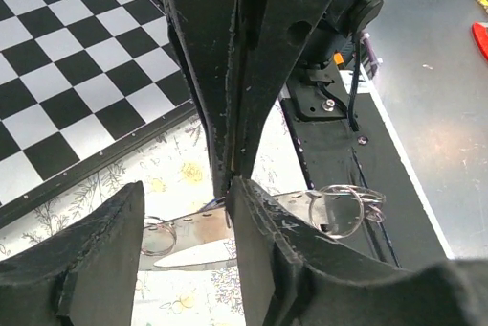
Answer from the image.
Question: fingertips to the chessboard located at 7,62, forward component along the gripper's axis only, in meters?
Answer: 0.224 meters

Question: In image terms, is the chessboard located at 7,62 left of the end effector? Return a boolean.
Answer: true

